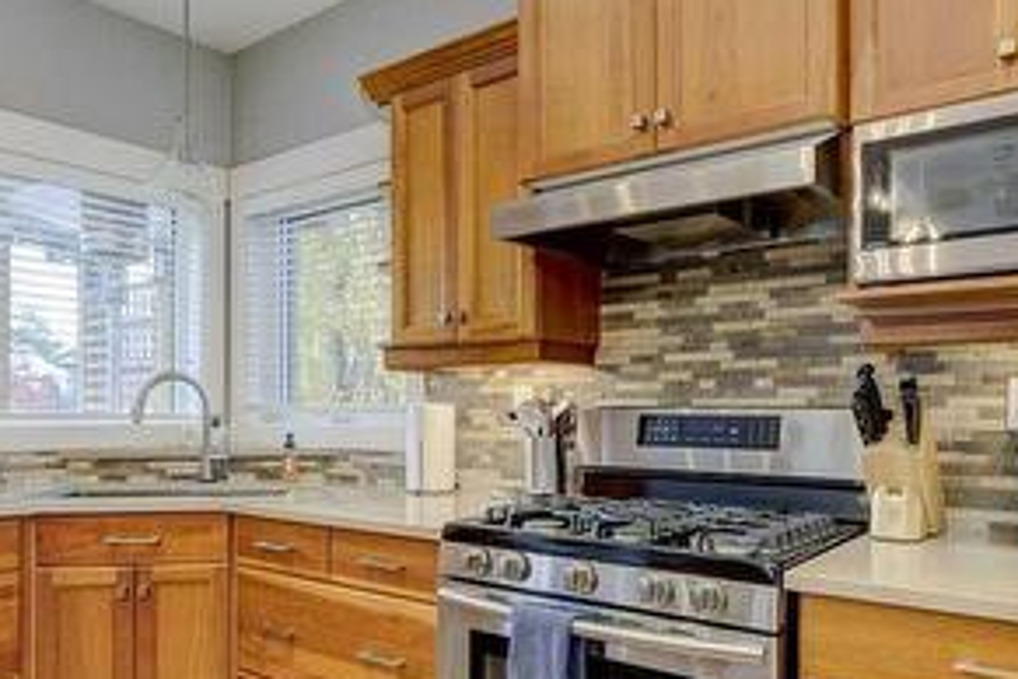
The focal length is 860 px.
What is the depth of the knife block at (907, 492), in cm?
179.8
